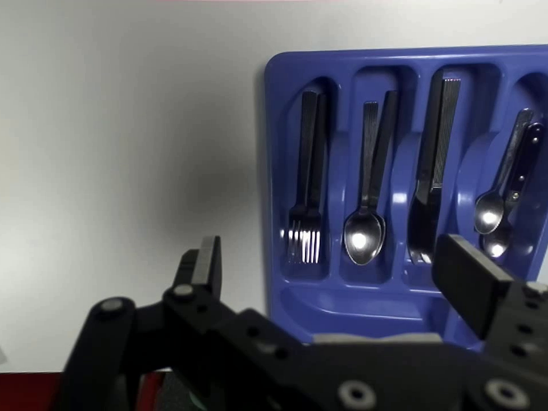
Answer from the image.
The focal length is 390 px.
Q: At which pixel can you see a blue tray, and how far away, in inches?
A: (365, 306), 19.8 in
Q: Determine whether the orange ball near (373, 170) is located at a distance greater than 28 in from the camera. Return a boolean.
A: There isn't an orange ball in this view.
